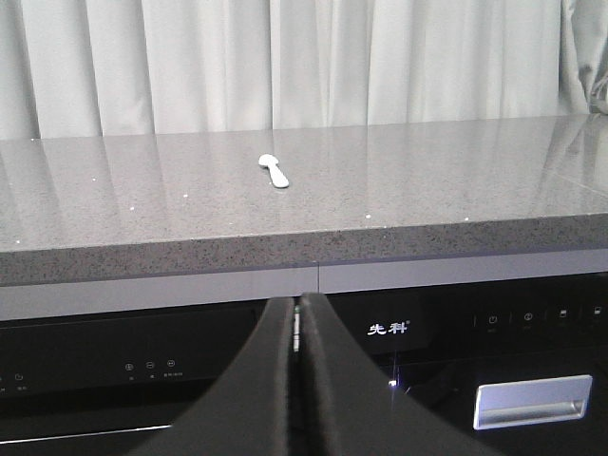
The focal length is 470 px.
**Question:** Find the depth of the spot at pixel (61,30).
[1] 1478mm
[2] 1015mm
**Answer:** [2] 1015mm

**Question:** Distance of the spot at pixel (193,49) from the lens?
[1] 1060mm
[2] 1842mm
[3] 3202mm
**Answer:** [1] 1060mm

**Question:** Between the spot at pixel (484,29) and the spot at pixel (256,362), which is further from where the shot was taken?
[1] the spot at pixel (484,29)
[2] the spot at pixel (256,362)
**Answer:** [1] the spot at pixel (484,29)

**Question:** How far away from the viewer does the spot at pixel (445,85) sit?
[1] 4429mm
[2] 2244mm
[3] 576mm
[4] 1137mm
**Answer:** [4] 1137mm

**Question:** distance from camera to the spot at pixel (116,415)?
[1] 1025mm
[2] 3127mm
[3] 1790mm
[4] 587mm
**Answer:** [4] 587mm

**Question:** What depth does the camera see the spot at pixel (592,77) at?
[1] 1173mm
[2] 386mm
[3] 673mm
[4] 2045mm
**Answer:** [1] 1173mm

